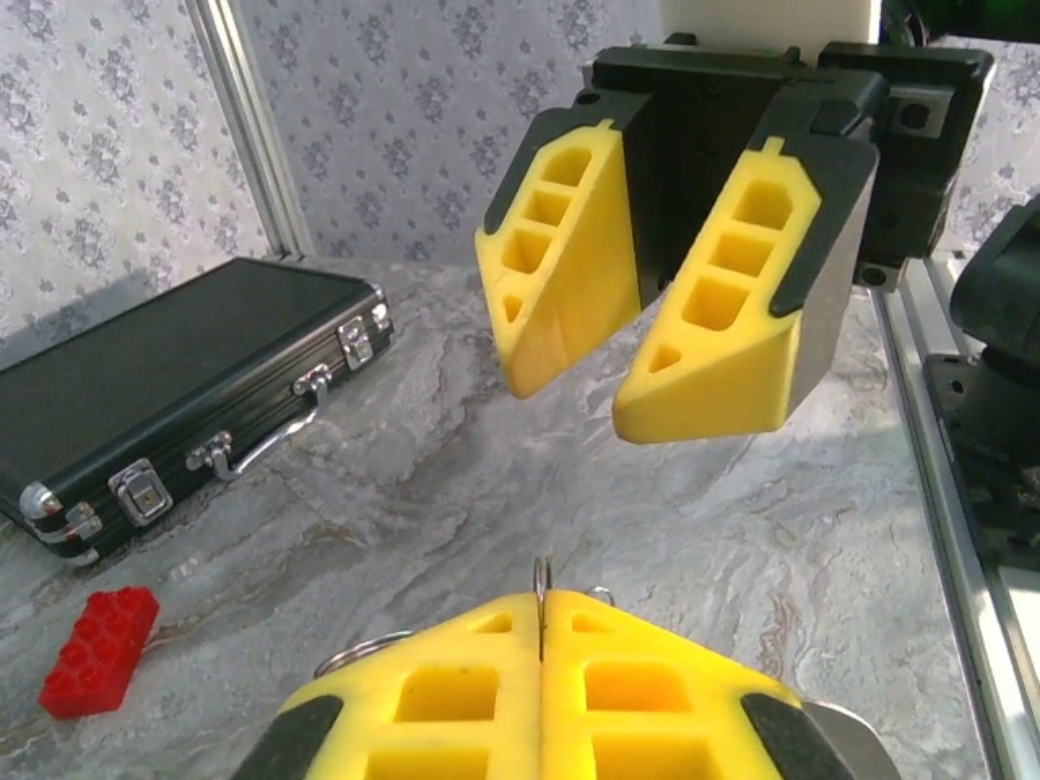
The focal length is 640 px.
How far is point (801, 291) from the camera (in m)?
0.12
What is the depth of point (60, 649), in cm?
32.6
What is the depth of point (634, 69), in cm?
15.6
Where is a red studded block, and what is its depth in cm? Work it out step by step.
Position in the image: (88, 681)
Edge pixels: (68, 640), (134, 667)
Span in pixels = sqrt((134 - 68)**2 + (667 - 640)**2) = 71 px
Physical span ~ 3.7 cm
Depth = focal length * physical span / span in pixels = 640 * 3.7 / 71 = 33.4 cm
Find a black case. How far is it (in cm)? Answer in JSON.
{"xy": [164, 398], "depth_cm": 42.9}
